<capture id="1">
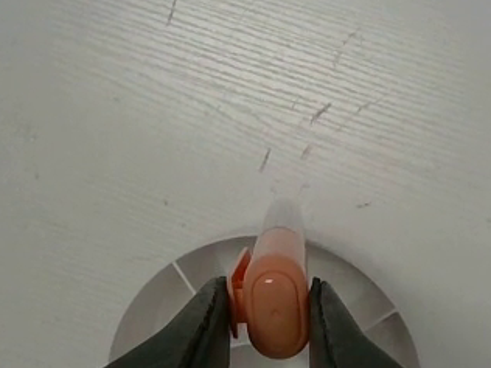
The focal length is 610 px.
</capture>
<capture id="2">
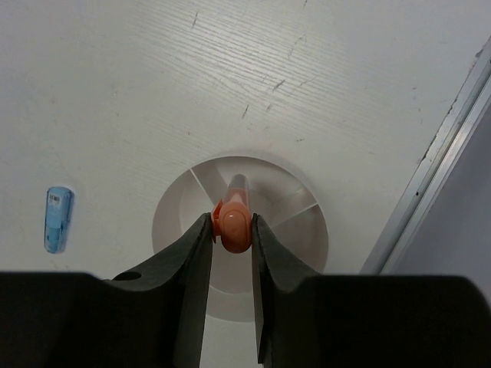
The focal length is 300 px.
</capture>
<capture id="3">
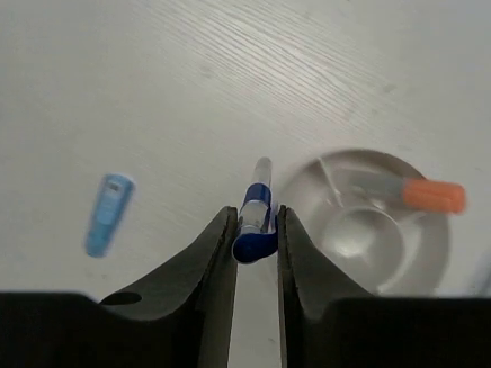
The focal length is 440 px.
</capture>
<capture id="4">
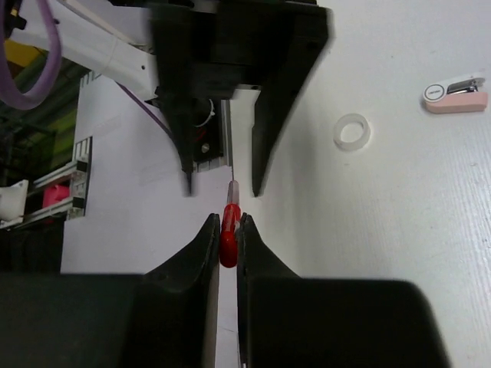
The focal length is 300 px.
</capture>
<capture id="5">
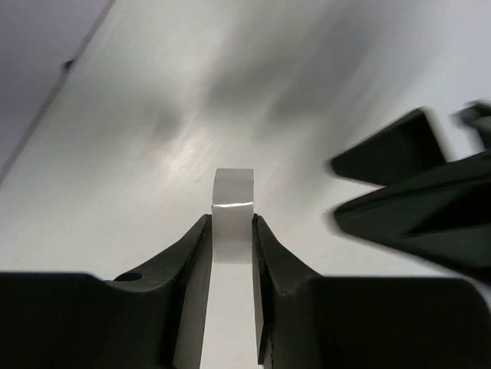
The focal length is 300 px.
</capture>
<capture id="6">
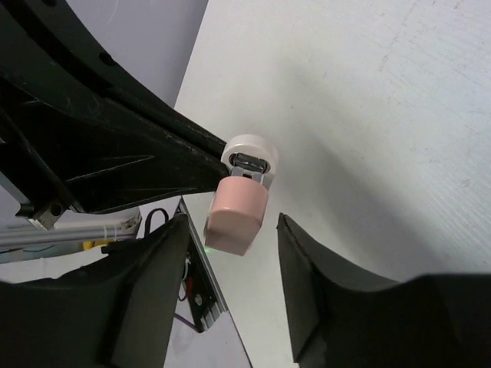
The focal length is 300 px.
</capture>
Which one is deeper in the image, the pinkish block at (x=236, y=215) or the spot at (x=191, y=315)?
The more distant is the spot at (x=191, y=315).
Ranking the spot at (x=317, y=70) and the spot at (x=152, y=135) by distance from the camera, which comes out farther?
I'd go with the spot at (x=317, y=70).
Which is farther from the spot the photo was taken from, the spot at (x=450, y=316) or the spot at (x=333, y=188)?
The spot at (x=333, y=188) is more distant.
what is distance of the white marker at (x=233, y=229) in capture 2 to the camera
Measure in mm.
I'd say 138 mm.
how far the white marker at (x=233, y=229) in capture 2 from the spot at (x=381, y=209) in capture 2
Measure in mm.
That's roughly 240 mm.
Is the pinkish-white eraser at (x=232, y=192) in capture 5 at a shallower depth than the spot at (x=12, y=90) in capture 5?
Yep
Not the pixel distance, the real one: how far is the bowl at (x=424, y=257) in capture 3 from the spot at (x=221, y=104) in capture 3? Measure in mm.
roughly 238 mm
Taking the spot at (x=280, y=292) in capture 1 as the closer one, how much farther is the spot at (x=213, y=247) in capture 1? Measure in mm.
The gap is 143 mm.
